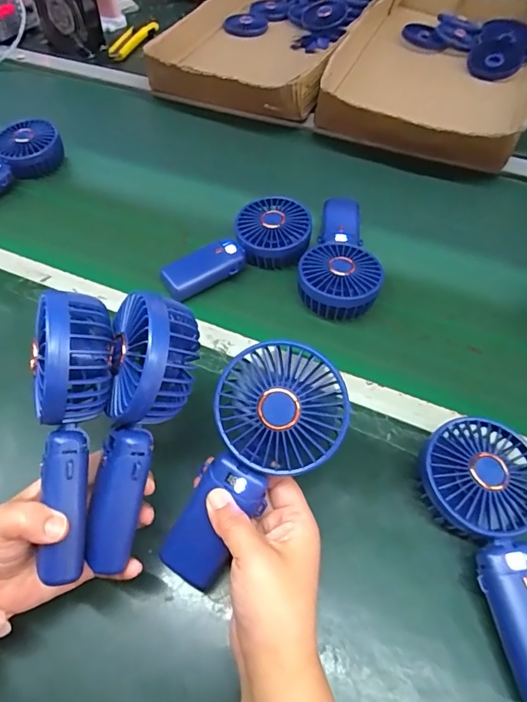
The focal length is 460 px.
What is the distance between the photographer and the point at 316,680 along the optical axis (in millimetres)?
267

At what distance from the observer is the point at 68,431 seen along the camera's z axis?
29.7cm

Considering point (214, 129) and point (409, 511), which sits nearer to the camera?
point (409, 511)

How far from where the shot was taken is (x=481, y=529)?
1.093 ft

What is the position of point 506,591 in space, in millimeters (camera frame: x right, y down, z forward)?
(162, 161, 321)

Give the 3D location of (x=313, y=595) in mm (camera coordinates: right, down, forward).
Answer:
(30, 150, 289)

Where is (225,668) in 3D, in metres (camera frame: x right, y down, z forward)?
(-0.027, 0.219, 0.322)

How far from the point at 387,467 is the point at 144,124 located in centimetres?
68.3

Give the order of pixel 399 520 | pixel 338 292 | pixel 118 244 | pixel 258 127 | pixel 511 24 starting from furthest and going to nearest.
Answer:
pixel 511 24 → pixel 258 127 → pixel 118 244 → pixel 338 292 → pixel 399 520

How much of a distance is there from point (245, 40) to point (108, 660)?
3.240 ft

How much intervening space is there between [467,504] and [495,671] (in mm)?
108

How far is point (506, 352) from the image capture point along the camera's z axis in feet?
1.57

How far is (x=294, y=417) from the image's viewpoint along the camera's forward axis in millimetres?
299

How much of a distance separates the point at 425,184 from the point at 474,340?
0.852 feet

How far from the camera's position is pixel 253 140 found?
72.8cm

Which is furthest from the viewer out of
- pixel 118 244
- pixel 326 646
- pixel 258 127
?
pixel 258 127

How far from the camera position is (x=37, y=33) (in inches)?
34.15

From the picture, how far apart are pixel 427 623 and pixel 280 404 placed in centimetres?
19.5

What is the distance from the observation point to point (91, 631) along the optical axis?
1.102 ft

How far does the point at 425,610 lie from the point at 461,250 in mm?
391

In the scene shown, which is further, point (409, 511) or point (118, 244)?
point (118, 244)

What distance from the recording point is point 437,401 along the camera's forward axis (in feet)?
1.45

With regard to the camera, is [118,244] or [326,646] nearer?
[326,646]
